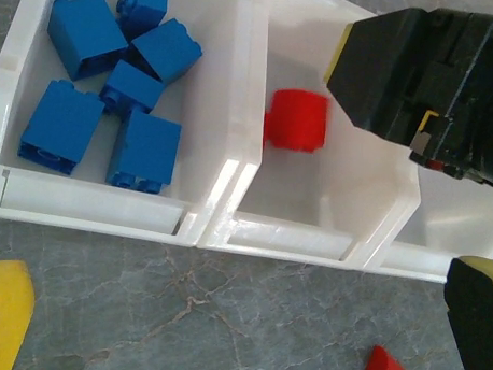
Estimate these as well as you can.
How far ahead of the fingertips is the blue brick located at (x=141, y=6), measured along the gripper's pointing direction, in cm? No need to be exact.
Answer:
Approx. 19 cm.
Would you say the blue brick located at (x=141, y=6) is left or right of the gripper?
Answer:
My answer: left.
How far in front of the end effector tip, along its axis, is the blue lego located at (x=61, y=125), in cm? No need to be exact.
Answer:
The blue lego located at (x=61, y=125) is 13 cm ahead.
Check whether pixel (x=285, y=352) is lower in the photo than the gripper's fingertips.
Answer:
Yes.
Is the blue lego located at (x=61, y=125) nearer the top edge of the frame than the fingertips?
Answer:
Yes.
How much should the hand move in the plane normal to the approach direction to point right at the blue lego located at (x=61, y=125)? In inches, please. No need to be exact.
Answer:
The sideways and vertical offset from the gripper's axis to the blue lego located at (x=61, y=125) is 4 in left and 1 in down.
